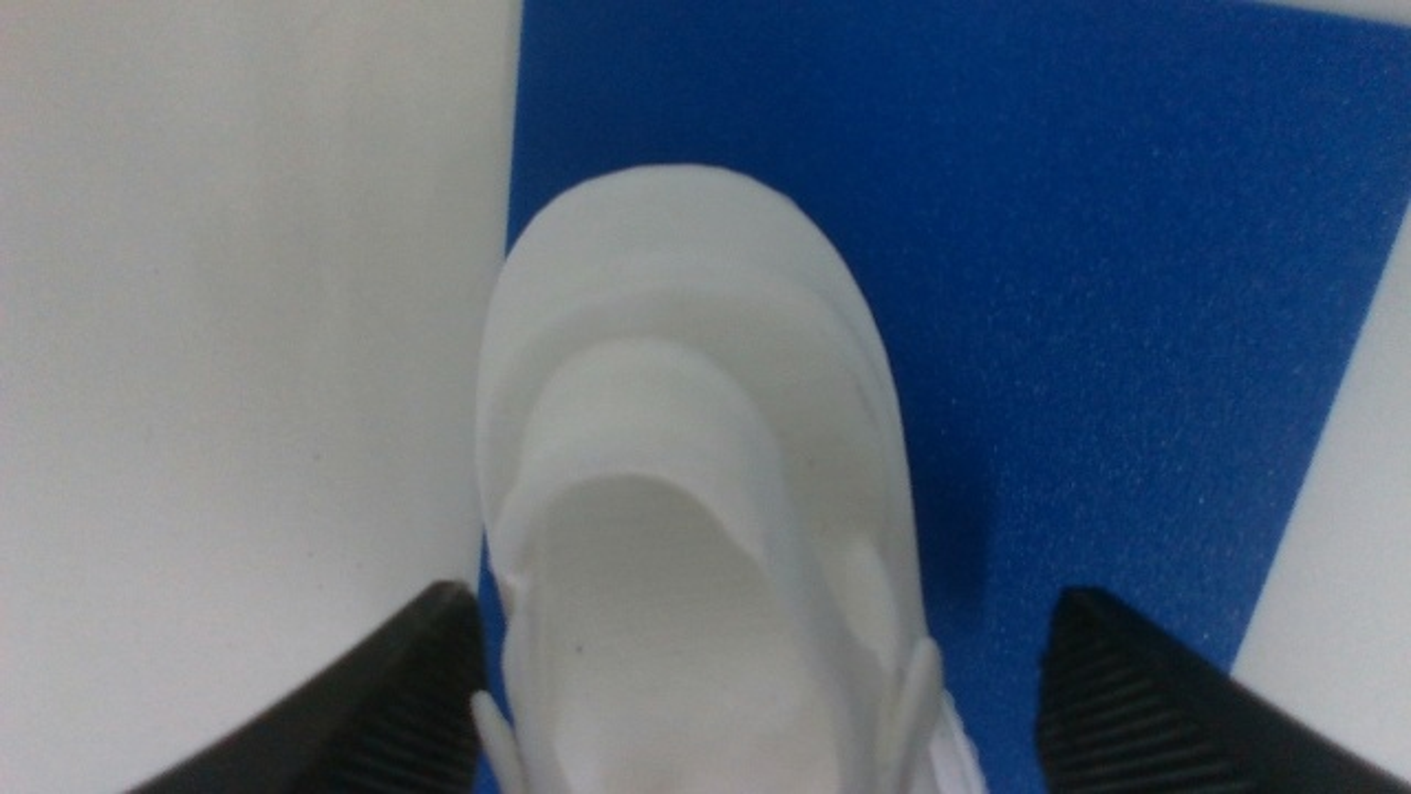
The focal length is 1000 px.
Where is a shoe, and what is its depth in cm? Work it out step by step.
Position in the image: (722, 658)
Endpoints: (479, 479), (907, 479)
Span in pixels = 907 - 479 = 428 px
Actual span ≈ 5.8 cm
Depth = focal length × actual span / span in pixels = 1000 × 5.8 / 428 = 13.6 cm
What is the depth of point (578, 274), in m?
0.128
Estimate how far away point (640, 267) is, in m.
0.127
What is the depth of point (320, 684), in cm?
9.0
